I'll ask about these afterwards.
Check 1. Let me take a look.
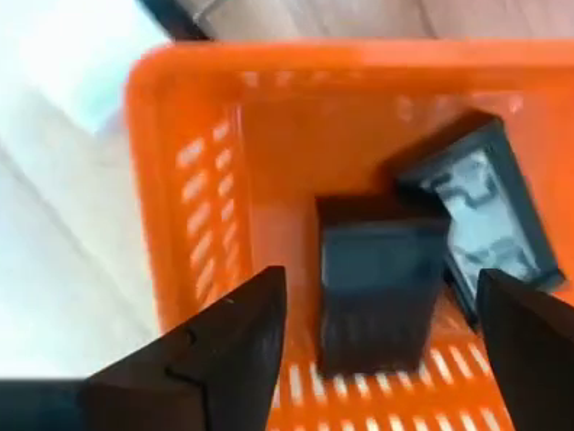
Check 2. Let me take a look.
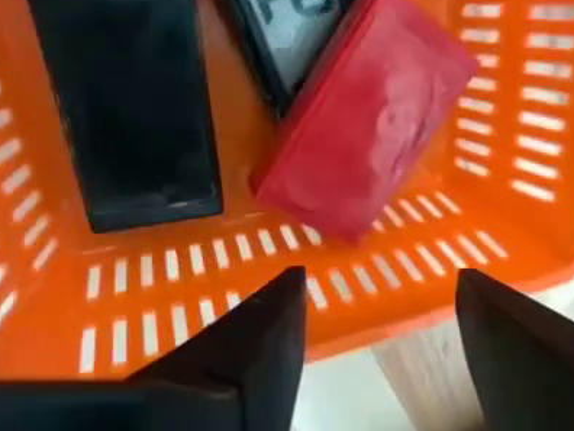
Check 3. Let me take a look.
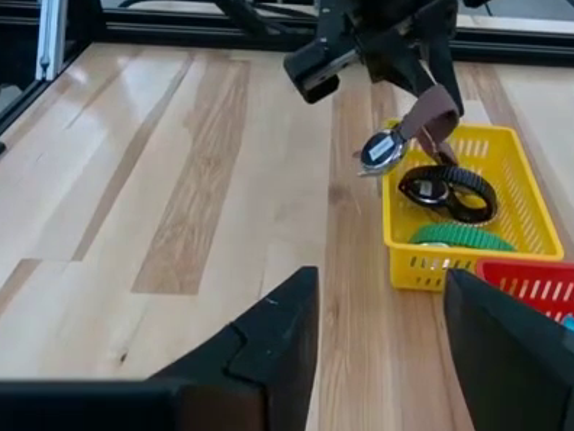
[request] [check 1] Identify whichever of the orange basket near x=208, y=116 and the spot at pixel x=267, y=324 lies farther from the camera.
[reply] The orange basket near x=208, y=116.
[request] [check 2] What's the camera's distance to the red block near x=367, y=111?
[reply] 120 mm.
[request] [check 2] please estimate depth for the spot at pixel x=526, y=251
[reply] 131 mm.
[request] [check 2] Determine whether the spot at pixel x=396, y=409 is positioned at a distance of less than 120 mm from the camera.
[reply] No.
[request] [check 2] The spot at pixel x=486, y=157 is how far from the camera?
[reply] 145 mm.
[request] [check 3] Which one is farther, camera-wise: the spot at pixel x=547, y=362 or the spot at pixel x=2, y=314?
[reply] The spot at pixel x=2, y=314.
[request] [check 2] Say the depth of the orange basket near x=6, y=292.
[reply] 108 mm.
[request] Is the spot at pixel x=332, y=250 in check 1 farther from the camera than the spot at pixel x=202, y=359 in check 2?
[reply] Yes.
